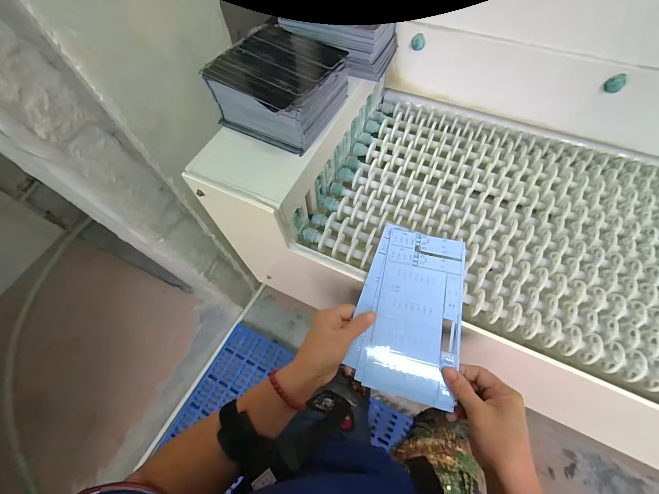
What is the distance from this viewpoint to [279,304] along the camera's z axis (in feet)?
4.442

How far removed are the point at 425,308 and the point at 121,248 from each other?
5.838 ft

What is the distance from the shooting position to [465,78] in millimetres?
544

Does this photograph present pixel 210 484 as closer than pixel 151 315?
Yes

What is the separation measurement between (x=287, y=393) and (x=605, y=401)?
2.617 feet

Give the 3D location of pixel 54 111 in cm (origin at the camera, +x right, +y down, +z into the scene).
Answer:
(-41.3, -20.4, 41.9)

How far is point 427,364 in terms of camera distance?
342 mm

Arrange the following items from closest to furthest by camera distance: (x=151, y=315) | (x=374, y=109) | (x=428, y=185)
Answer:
(x=428, y=185)
(x=374, y=109)
(x=151, y=315)

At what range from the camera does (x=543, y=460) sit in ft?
3.387

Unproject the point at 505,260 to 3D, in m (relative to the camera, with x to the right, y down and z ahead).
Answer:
(0.268, 0.020, 0.425)

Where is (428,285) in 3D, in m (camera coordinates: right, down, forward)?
(0.136, 0.054, 0.386)

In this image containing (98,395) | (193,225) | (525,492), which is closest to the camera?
(525,492)

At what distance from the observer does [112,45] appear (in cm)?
44.4

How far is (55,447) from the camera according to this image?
129.8cm

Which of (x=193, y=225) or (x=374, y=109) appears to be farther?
(x=193, y=225)

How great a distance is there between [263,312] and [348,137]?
3.428 feet

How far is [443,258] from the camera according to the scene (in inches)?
15.82

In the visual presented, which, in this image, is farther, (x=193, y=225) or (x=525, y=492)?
(x=193, y=225)

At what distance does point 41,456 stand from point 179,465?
1688 mm

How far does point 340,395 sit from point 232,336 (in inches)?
32.19

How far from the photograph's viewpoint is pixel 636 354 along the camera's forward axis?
354 mm

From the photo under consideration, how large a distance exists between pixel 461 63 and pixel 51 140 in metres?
0.703

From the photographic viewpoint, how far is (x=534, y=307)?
381mm
